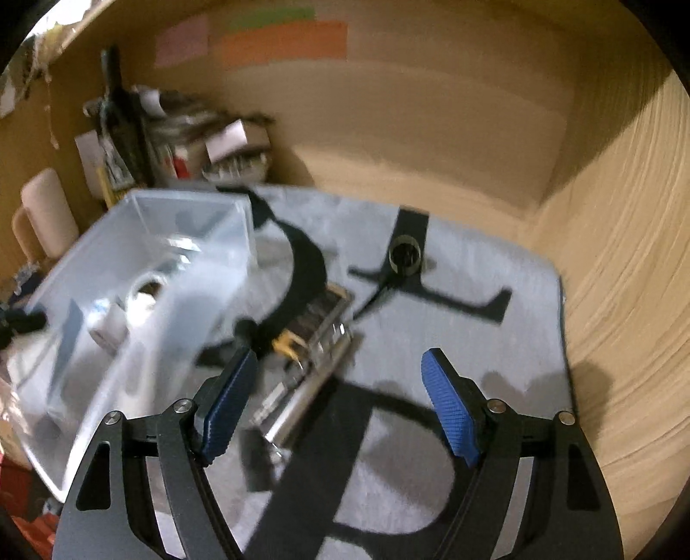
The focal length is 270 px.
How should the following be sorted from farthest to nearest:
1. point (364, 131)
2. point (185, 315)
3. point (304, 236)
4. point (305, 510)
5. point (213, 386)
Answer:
1. point (364, 131)
2. point (304, 236)
3. point (185, 315)
4. point (305, 510)
5. point (213, 386)

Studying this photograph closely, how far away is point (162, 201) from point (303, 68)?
0.262 meters

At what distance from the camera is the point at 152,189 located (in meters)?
0.315

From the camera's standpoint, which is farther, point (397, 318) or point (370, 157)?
point (370, 157)

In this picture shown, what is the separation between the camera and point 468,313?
0.747 ft

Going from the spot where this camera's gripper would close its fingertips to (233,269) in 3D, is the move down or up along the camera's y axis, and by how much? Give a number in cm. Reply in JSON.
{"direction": "up", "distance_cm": 5.3}

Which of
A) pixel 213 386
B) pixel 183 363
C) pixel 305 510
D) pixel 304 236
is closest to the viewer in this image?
pixel 213 386

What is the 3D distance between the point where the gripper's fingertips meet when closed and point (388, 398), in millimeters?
69

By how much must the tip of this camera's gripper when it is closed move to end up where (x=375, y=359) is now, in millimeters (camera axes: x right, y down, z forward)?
(28, 19, 65)

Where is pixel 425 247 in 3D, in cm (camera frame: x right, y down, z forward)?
(10.0, -4.3, 28.7)

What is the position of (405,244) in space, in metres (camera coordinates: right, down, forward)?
(0.067, -0.041, 0.254)

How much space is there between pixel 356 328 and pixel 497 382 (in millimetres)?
127

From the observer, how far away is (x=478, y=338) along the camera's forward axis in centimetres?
20.7

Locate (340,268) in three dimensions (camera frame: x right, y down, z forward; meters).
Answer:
(0.003, -0.017, 0.261)

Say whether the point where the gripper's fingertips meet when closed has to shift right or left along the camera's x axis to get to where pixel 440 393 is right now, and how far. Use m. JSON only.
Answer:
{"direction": "right", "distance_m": 0.038}

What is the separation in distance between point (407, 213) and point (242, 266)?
0.214m

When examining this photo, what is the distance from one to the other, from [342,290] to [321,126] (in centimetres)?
26.1

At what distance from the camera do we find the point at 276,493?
0.396 feet

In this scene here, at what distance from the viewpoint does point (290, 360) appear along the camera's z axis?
190mm

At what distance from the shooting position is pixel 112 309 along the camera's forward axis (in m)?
0.158

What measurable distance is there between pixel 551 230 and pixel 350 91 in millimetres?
331

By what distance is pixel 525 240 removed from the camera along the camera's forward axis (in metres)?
0.338

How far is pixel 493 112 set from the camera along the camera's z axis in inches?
9.64

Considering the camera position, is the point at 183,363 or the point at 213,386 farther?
the point at 183,363

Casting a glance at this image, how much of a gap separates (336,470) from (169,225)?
27.6 centimetres

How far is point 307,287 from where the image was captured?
0.242m

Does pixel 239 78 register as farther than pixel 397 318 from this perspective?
Yes
